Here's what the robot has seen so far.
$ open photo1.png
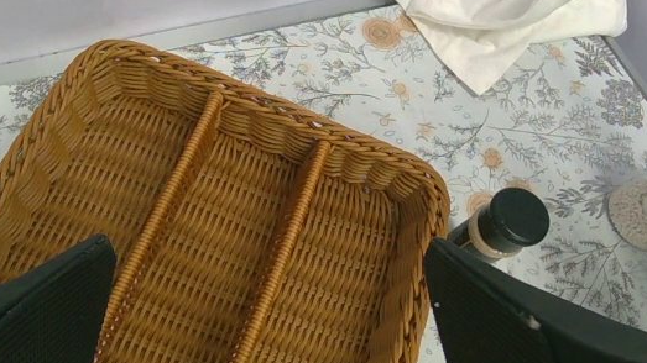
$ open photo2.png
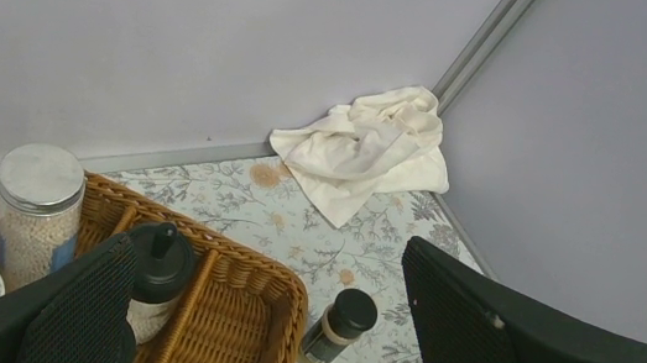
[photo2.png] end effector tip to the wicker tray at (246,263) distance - 15 inches
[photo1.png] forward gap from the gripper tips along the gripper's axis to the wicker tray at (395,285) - 4 inches
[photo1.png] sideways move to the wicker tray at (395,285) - Right: 3 inches
